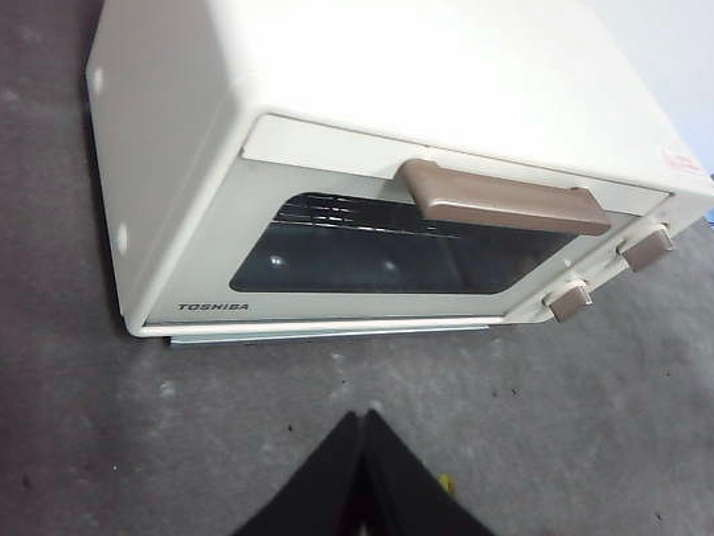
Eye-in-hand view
### Say which is nearer to the lens: the oven at (380, 123) or the surface at (303, 436).
Options: the surface at (303, 436) | the oven at (380, 123)
the oven at (380, 123)

### Can you tell how far the surface at (271, 401) is from the camera?
Options: 1.339 metres | 0.383 metres | 0.716 metres | 2.506 metres
0.383 metres

### The surface at (7, 82) is how far from the camera?
Options: 0.211 metres | 0.421 metres
0.421 metres

